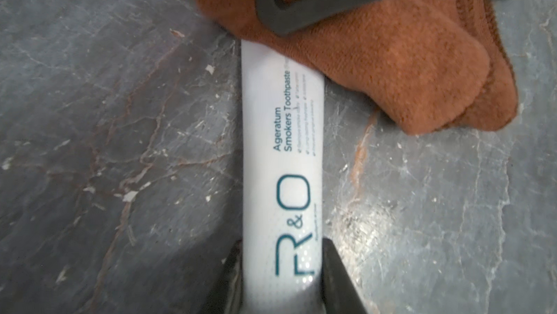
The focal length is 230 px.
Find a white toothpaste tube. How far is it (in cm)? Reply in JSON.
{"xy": [283, 311], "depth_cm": 7.0}
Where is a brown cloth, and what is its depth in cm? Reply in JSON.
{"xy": [415, 50], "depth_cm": 9.2}
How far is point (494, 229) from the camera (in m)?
0.122
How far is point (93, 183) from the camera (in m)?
0.095
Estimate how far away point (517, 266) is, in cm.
11.8
